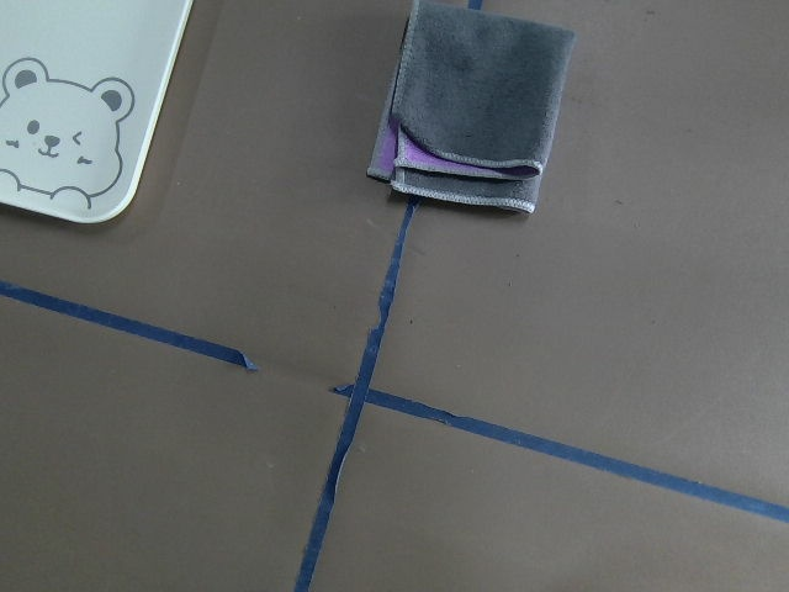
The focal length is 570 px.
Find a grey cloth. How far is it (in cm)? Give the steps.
Pixel: (475, 95)
Opposite edges: (393, 90), (554, 126)
Span in the image = √((554 − 393)² + (126 − 90)²) = 165 px
Actual span ≈ 11.4 cm
Depth = focal length × actual span / span in the image = 570 × 11.4 / 165 = 39.4 cm
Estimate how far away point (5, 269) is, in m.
0.410
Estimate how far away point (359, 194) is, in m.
0.409
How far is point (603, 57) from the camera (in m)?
0.414
